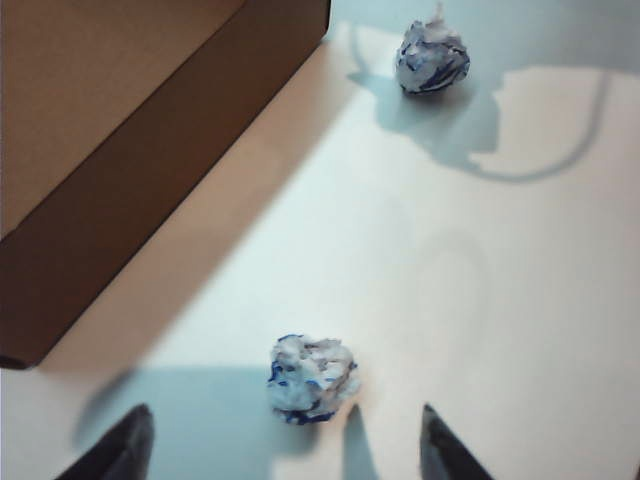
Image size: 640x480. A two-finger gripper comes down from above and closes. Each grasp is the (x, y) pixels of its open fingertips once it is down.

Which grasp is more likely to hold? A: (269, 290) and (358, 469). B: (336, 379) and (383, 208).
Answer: A

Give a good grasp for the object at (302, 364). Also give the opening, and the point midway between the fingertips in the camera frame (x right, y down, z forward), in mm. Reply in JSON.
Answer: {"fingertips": [[244, 344], [376, 416]], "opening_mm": 55, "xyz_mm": [-7, 51, 168]}

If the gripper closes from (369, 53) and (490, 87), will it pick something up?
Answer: Yes

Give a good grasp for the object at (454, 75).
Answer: [[373, 54], [484, 90]]

